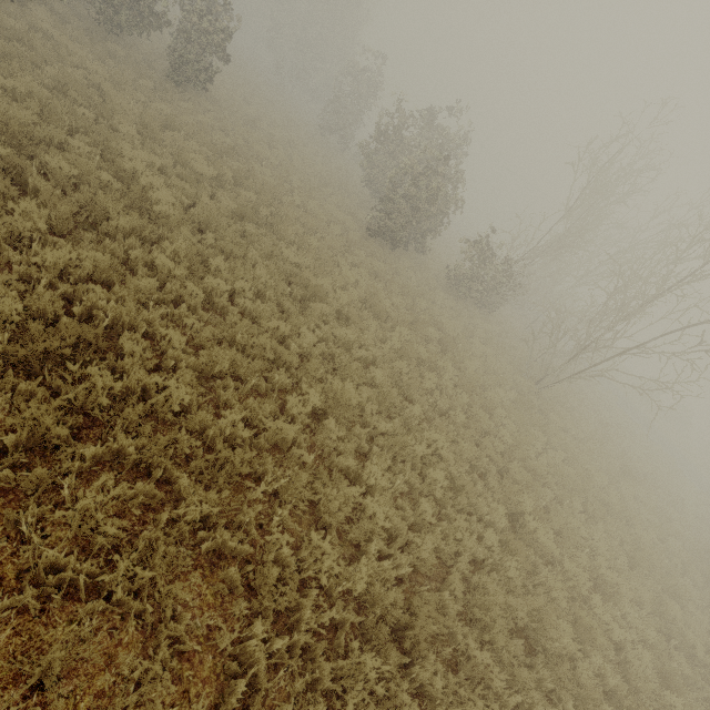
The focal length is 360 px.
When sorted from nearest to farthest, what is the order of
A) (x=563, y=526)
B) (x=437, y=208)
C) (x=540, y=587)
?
(x=540, y=587), (x=563, y=526), (x=437, y=208)

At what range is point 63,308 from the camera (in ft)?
17.7

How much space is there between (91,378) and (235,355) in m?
1.99

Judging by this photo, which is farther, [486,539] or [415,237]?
[415,237]

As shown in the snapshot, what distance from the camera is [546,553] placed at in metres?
8.02

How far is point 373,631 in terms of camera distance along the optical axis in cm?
473

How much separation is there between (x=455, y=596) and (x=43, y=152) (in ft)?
37.9

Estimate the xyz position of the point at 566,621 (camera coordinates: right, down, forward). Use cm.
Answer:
(393, 496, 659)

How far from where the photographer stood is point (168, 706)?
128 inches

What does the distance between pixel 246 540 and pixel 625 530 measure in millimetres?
12391

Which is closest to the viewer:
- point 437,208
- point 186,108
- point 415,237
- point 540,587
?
point 540,587

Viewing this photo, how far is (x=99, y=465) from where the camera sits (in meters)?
4.23

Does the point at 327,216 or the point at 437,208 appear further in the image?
the point at 437,208

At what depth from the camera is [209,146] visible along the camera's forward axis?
12.8 m

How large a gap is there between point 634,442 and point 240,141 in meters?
26.2

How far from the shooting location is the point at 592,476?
519 inches

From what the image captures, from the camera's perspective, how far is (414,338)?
11664mm

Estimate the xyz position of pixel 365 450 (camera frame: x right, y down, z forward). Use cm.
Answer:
(21, 189, 698)

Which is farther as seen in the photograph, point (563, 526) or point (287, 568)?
point (563, 526)

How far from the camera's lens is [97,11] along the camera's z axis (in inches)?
546

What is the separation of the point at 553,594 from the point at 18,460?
863cm

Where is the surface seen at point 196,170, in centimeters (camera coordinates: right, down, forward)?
(-475, -555, 1066)
